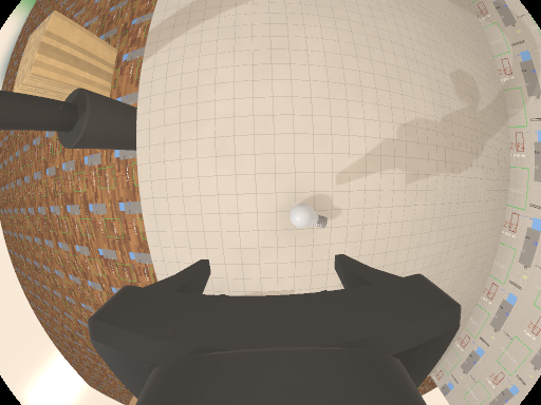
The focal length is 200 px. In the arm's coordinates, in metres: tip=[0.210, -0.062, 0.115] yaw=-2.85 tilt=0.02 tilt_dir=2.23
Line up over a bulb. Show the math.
Bulb: at (306, 216)
Going straight down, the gripper lands at: (270, 223)
Gap right in the picture ≈ 0.035 m
Gap up in the picture ≈ 0.012 m
Picture right, in the arm's axes = (cos(yaw), sin(yaw)) = (cos(-2.85), sin(-2.85)) = (-0.958, -0.287)
Picture up, in the arm's axes = (-sin(yaw), cos(yaw)) = (0.287, -0.958)
Move = gap right × picture right + gap up × picture up = 0.035 × (-0.958, -0.287) + 0.012 × (0.287, -0.958) = (-0.030, -0.022) m
New position = tip + move = (0.210, -0.062) + (-0.030, -0.022) = (0.180, -0.084) m
Distance to move = √((-0.030)² + (-0.022)²) = 0.037 m
Already lined up (within 0.02 m)? 0.037 ≥ 0.02, so no
